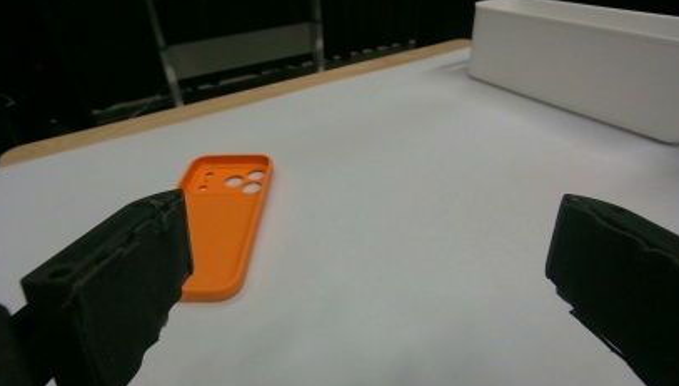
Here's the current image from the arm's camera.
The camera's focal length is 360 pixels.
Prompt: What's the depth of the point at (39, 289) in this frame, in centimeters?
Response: About 5.5 centimeters.

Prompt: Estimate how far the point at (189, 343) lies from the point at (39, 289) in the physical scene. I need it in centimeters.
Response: Best guess: 16.6 centimeters.

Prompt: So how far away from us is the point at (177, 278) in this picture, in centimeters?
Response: Around 8.4 centimeters.

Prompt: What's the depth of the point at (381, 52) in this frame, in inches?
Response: Estimated at 101.6 inches.

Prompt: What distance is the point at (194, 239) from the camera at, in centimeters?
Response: That's 26.6 centimeters.

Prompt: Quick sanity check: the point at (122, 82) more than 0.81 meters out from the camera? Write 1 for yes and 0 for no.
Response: 1

